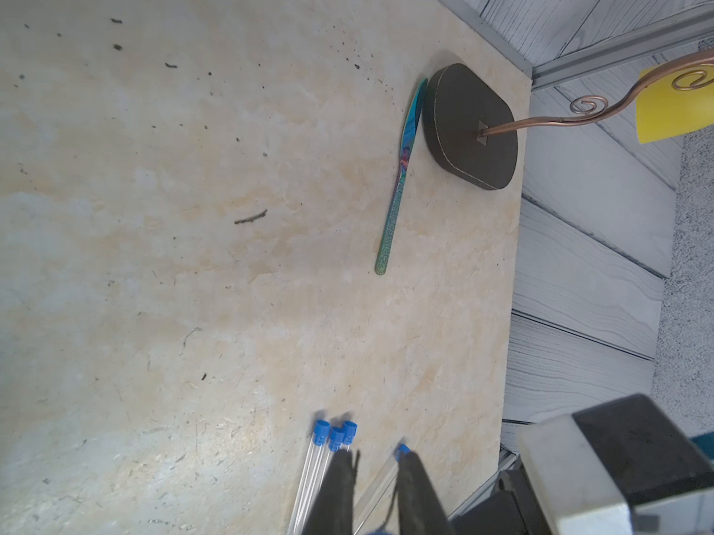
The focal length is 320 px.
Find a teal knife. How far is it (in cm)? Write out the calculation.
Position in the image: (411, 124)
Endpoints: (378, 274), (421, 80)
Apparent size = sqrt((421 - 378)**2 + (274 - 80)**2) = 199 px
Real size ~ 21.8 cm
Depth = focal length * real size / apparent size = 320 * 21.8 / 199 = 35.1 cm
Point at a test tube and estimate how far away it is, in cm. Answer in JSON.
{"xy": [373, 495], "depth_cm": 40.3}
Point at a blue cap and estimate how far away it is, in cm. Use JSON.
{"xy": [322, 427], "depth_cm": 32.5}
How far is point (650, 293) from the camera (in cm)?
52.3
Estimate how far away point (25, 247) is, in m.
0.178
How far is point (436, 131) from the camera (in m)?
0.379
